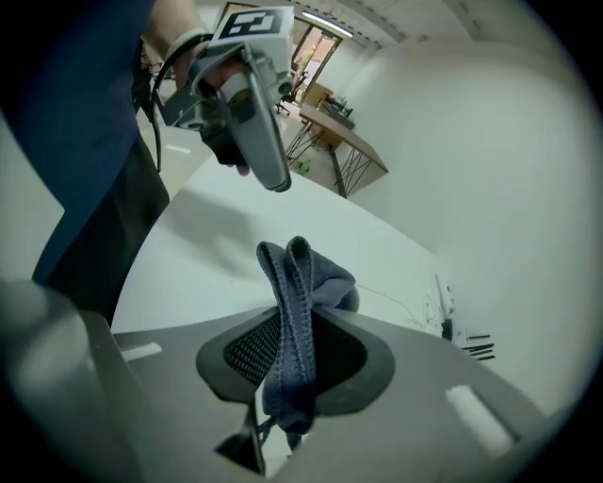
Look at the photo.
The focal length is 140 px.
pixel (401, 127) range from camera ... 1056 mm
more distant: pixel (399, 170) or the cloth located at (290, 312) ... pixel (399, 170)
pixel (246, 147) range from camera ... 100 mm
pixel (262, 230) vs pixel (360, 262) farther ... pixel (360, 262)
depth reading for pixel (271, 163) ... 110 mm
